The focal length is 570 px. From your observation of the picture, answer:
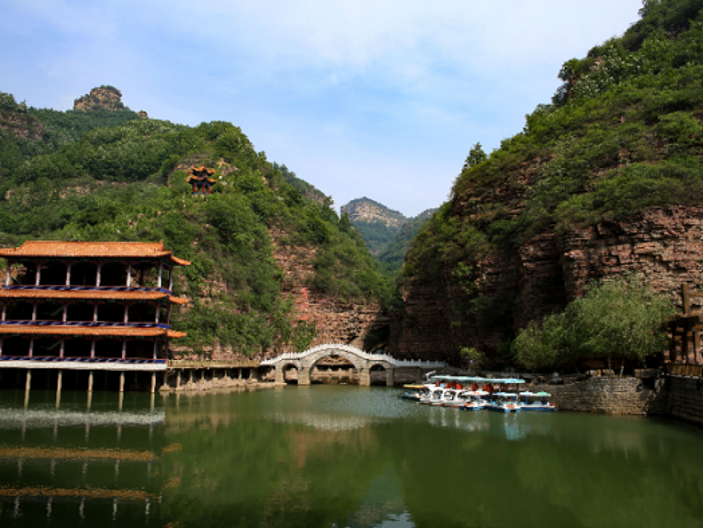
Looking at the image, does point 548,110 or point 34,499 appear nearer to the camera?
point 34,499

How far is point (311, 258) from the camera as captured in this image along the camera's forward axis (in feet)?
213

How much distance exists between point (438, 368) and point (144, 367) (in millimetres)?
24315

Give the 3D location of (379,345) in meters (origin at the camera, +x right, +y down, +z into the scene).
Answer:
(3.04, 9.05, 62.51)

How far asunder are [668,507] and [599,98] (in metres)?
40.9

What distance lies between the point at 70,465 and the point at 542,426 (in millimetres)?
18763

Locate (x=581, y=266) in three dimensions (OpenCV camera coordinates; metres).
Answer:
(12.65, 0.15, 31.02)

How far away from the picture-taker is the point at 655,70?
158 feet

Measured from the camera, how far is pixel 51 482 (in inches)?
574

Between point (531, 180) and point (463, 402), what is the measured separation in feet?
62.0

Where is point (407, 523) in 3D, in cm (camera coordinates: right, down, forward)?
(123, 573, 1251)

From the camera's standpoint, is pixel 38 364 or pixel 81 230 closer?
pixel 38 364

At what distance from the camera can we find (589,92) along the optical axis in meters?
50.7

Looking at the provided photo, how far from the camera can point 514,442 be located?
21643 millimetres

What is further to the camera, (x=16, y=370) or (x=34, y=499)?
(x=16, y=370)

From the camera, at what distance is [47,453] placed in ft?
59.0

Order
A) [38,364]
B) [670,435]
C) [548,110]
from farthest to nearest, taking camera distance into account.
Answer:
[548,110] → [38,364] → [670,435]

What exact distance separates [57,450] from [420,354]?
126ft

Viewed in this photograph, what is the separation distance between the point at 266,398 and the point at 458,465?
22.9 metres

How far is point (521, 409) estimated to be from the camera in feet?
97.9

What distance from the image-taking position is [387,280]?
74.9m

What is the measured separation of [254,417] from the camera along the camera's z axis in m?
28.7

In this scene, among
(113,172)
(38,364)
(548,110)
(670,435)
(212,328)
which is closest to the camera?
(670,435)
